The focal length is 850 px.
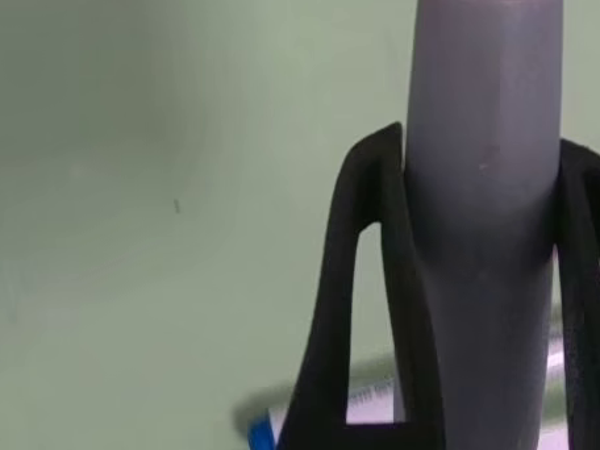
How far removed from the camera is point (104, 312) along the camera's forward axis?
10.35 inches

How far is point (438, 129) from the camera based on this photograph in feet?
0.336

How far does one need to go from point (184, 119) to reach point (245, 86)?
0.020 m

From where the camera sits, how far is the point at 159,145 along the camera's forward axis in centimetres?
25.7

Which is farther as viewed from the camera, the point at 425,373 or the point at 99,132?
the point at 99,132

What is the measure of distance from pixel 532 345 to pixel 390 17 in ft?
0.531

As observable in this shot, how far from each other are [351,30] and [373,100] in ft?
0.072

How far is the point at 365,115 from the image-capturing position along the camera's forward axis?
0.257 m

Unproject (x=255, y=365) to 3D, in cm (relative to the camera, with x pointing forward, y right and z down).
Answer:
(26.6, -1.2, 4.3)

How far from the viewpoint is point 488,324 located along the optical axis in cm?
11.0

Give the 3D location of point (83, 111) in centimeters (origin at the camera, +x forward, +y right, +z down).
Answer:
(25.5, -6.2, -3.3)

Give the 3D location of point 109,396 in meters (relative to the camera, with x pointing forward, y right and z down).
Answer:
(0.266, -0.056, 0.051)

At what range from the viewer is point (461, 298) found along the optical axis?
0.109m

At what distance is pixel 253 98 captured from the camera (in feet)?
0.841

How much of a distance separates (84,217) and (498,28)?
18.6cm

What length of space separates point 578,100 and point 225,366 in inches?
5.39

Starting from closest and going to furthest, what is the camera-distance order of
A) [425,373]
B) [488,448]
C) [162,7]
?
[425,373], [488,448], [162,7]

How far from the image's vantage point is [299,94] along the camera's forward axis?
0.256 m

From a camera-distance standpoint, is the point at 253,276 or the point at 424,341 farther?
the point at 253,276

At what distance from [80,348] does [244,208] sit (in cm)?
6.3

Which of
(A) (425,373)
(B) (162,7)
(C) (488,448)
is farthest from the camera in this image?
(B) (162,7)

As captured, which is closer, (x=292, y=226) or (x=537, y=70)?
(x=537, y=70)

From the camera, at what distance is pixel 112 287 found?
0.860 ft
